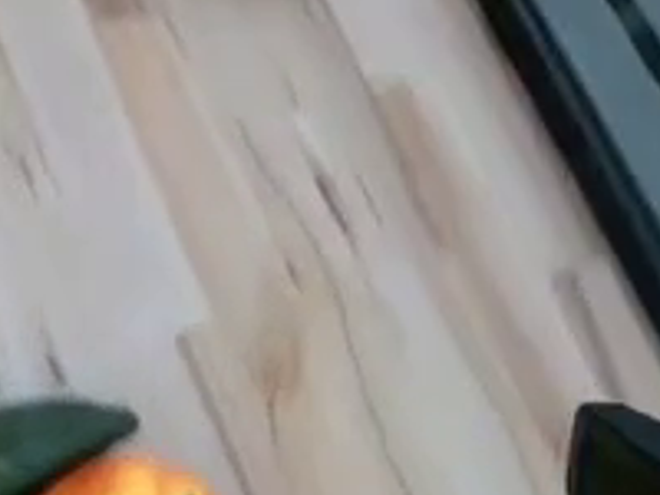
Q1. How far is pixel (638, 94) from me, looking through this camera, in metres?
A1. 2.101 m, roughly.

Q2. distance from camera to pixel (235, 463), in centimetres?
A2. The camera is 42.3 cm from pixel (235, 463).

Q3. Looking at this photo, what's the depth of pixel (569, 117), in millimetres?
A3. I'd say 581 mm.

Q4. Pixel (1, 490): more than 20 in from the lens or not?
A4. Nope

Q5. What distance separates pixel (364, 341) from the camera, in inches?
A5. The depth is 18.8 in.

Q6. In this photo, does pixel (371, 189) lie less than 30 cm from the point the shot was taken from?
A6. Nope

